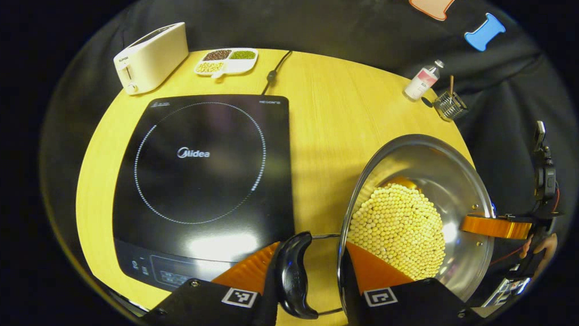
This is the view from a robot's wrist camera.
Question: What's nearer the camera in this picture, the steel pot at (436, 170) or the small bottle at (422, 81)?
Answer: steel pot

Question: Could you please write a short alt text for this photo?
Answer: A robot gripper works at a wooden table with a black cooktop and a metal pan holding pale yellow beads or beans.

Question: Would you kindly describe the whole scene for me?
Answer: A light wooden table with rounded edges stands against dark fabric, seen through a wide-angle lens. On it are a black Midea cooktop, a white toaster-like appliance, a divided white dish of small items, a small bottle and a wire holder. In front, orange gripper fingers are close to the black handle of a shiny metal pan filled with small, round, pale yellow pieces.

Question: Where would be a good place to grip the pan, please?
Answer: By its black handle.

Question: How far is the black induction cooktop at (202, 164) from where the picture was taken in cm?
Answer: 22.6

